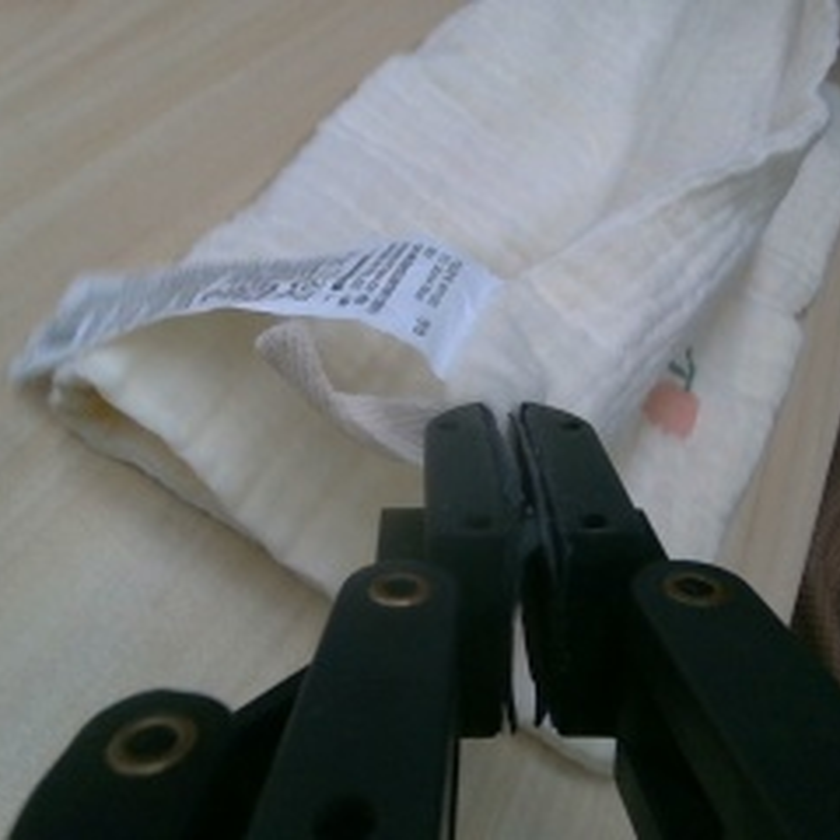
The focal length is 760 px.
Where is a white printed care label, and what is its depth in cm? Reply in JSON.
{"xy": [400, 288], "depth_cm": 15.0}
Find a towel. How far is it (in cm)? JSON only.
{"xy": [614, 148], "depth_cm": 22.2}
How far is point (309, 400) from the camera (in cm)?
13.3
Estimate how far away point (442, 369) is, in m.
0.136
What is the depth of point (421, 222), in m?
0.191
